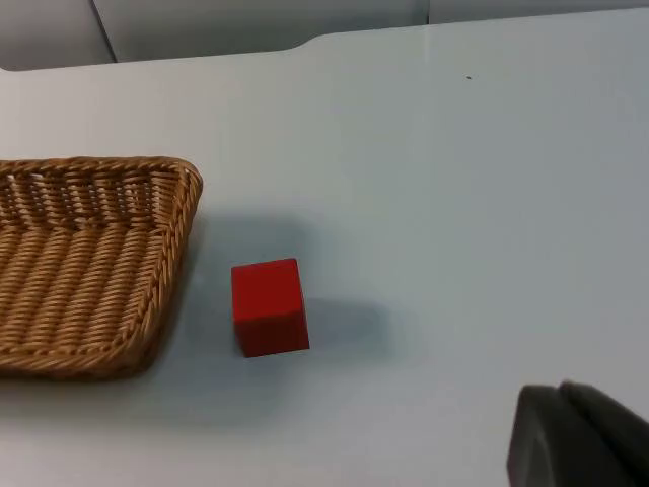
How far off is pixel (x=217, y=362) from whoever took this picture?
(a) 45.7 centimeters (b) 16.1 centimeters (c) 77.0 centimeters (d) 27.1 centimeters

(a) 45.7 centimeters

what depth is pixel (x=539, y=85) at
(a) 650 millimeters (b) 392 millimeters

(a) 650 millimeters

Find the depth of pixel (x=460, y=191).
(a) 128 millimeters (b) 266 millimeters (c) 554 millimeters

(c) 554 millimeters

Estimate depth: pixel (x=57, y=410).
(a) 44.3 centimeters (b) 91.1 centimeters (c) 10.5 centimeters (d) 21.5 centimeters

(a) 44.3 centimeters

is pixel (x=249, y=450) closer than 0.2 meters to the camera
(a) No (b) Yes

(a) No

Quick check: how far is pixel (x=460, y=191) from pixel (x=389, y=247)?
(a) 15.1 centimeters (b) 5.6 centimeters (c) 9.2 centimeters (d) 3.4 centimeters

(c) 9.2 centimeters

